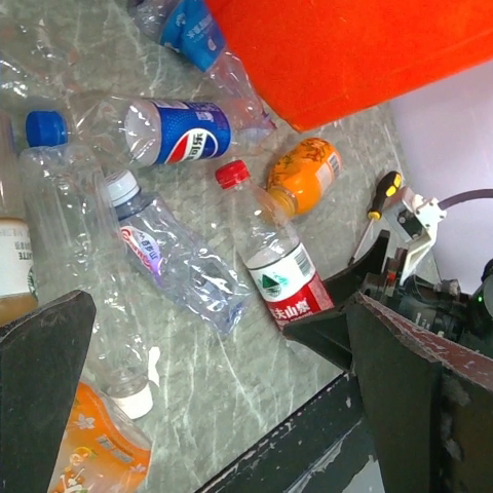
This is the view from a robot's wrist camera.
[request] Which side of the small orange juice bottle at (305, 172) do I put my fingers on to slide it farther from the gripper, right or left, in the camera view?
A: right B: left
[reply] B
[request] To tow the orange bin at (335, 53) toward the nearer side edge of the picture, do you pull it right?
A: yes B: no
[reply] A
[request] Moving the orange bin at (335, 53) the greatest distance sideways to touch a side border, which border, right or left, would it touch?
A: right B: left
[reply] B
